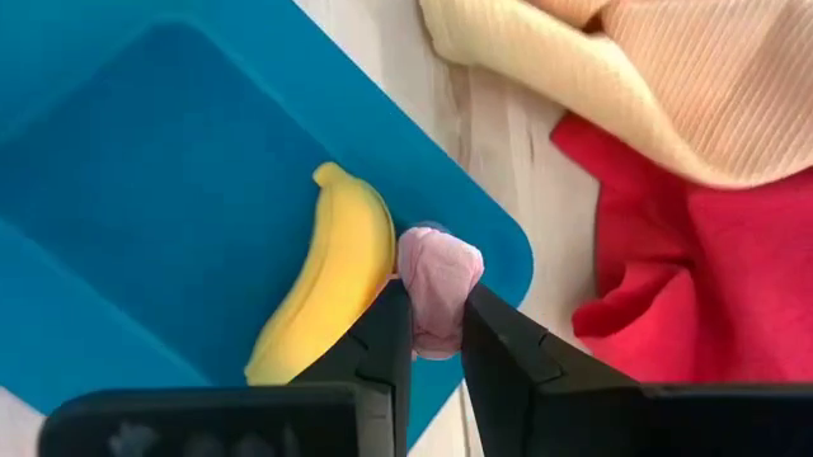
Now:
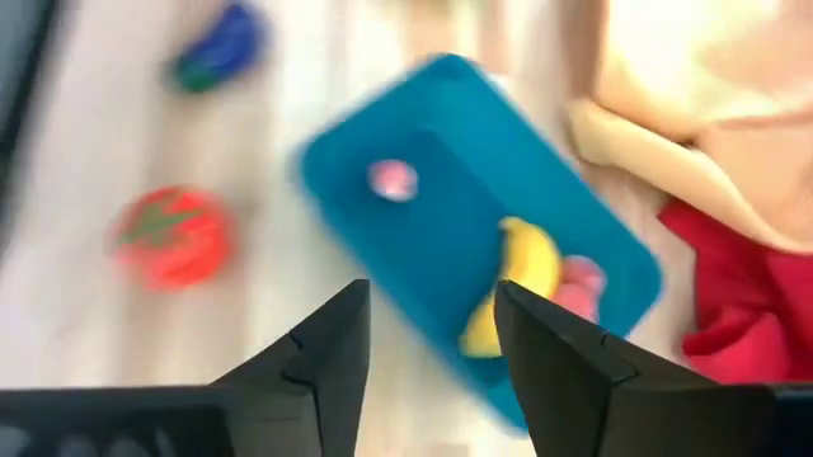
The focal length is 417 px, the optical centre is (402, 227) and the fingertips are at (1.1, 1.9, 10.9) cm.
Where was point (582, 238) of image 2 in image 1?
[423, 194]
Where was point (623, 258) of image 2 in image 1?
[480, 224]
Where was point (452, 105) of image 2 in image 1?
out of view
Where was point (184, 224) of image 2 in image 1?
out of view
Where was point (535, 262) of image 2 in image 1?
[357, 235]
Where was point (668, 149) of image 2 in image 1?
[566, 37]
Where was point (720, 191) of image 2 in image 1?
[633, 98]
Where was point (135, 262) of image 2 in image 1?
out of view
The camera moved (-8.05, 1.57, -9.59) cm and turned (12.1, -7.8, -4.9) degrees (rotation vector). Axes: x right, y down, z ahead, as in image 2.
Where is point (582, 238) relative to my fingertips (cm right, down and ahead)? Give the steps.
Same point in image 1: (423, 194)
Lens distortion: small
Without the rotation = (423, 194) rotated by (-12.1, 7.8, 4.9) degrees = (480, 287)
Disparity in x = 480 − 582 = -102 px
Pixels from centre = 480 − 402 = 78 px
Depth = (focal length × move right − pixels from centre × move ahead) / disparity = (417 × (-8.05) − 78 × (-9.59)) / (-102) = (-3356.85 − (-748.02)) / (-102) = -2608.83 / (-102) = 25.6 cm
Right of the camera = (x − centre x) × depth / focal length = (582 − 402) × 25.6 / 417 = 11.1 cm
Down from the camera = (y − centre y) × depth / focal length = (238 − 227) × 25.6 / 417 = 0.7 cm
From the fingertips = (right, down, depth) − fingertips = (11.1, 0.7, 25.6) − (1.1, 1.9, 10.9) = (10.0, -1.2, 14.7) cm
Would the fingertips close on that exact spot? no
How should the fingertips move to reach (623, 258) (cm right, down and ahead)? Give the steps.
Same point in image 1: (480, 224)
Lens distortion: small
Without the rotation = (480, 224) rotated by (-12.1, 7.8, 4.9) degrees = (539, 325)
Disparity in x = 539 − 623 = -84 px
Pixels from centre = 539 − 402 = 137 px
Depth = (focal length × move right − pixels from centre × move ahead) / disparity = (417 × (-8.05) − 137 × (-9.59)) / (-84) = (-3356.85 − (-1313.83)) / (-84) = -2043.02 / (-84) = 24.3 cm
Right of the camera = (x − centre x) × depth / focal length = (623 − 402) × 24.3 / 417 = 12.9 cm
Down from the camera = (y − centre y) × depth / focal length = (258 − 227) × 24.3 / 417 = 1.8 cm
From the fingertips = (right, down, depth) − fingertips = (12.9, 1.8, 24.3) − (1.1, 1.9, 10.9) = (11.8, -0.1, 13.4) cm
Would the fingertips close on that exact spot? no
